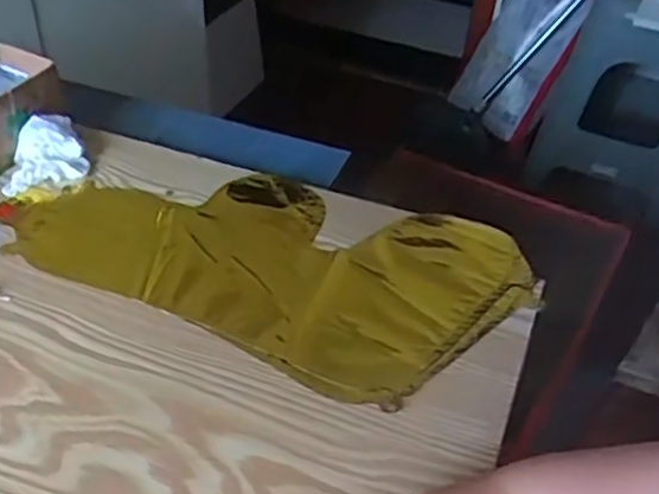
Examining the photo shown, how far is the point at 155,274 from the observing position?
1.930 ft

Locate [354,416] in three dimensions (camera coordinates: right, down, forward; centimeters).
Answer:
(1.7, 11.5, 49.7)

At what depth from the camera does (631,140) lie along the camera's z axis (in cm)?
245.8

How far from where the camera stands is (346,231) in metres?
0.651

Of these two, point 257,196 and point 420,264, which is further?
point 257,196

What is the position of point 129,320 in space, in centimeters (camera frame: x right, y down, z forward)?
(-15.3, 5.6, 54.8)

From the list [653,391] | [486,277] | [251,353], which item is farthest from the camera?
[653,391]

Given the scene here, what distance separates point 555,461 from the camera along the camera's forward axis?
1.192 ft

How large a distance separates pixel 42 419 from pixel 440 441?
0.265 meters

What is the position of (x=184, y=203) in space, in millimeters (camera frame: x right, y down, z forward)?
(-136, -41, 677)

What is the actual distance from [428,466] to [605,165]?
209.8 centimetres

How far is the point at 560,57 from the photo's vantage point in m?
2.543

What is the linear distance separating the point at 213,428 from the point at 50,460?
0.106 m

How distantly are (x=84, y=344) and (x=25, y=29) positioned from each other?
0.857 m

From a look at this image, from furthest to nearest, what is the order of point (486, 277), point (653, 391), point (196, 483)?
1. point (653, 391)
2. point (486, 277)
3. point (196, 483)

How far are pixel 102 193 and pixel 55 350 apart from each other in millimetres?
203

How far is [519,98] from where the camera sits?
257.7 centimetres

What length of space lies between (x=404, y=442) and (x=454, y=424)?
3.7cm

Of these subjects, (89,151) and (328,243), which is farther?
(89,151)

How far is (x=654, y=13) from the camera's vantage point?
1987 millimetres

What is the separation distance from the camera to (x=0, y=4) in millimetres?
1146

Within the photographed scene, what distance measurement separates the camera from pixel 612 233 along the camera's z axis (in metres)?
1.101
